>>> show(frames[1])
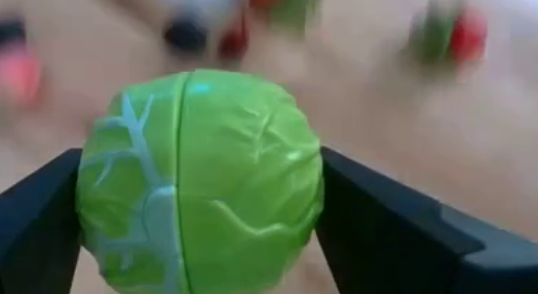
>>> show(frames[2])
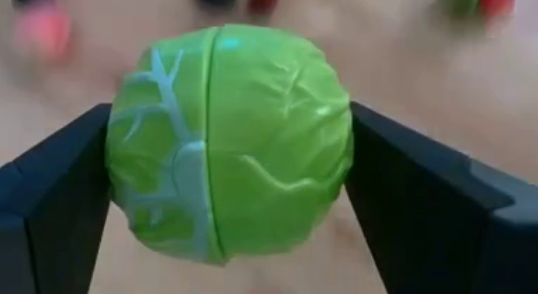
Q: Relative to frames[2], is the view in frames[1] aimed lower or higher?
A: higher
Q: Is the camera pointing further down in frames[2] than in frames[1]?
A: yes
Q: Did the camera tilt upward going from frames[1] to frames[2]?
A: no
